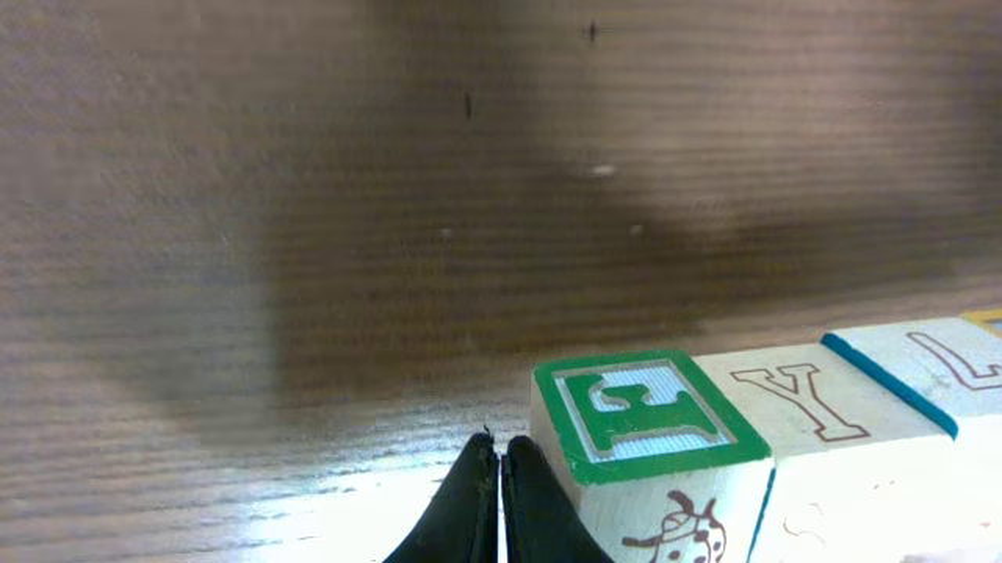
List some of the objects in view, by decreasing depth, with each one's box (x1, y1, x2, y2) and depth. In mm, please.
wooden letter block: [695, 344, 952, 563], 79 mm
wooden letter block: [531, 352, 773, 563], 73 mm

